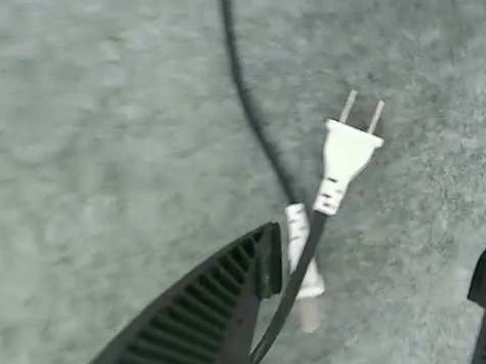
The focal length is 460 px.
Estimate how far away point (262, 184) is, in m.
0.206
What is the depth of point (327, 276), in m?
0.219
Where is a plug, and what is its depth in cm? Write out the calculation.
Location: (350, 147)
Edges: (326, 140), (365, 167)
Size in the image = √((365 − 326)² + (167 − 140)²) = 47 px
Actual size ≈ 2.1 cm
Depth = focal length × actual size ÷ size in the image = 460 × 2.1 ÷ 47 = 20.6 cm
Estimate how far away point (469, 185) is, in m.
0.216
